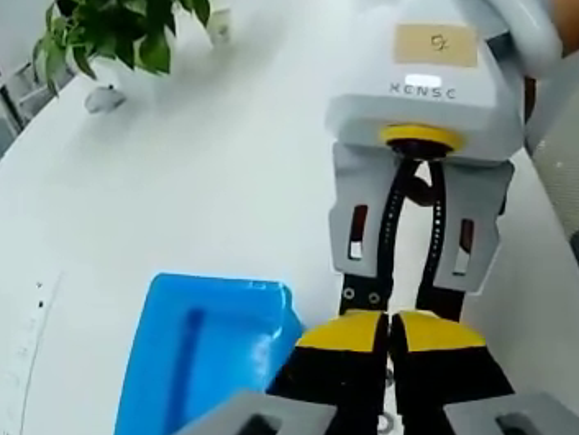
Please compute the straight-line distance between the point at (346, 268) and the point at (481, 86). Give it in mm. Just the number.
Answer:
108
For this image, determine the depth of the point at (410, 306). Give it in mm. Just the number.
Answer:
256
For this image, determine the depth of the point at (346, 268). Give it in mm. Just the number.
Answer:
166
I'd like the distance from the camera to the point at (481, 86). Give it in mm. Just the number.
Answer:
80
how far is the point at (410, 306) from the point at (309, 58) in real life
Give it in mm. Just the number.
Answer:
490
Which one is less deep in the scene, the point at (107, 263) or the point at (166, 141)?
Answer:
point at (107, 263)
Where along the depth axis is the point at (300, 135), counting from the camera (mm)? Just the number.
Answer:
433
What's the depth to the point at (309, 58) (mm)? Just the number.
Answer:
584
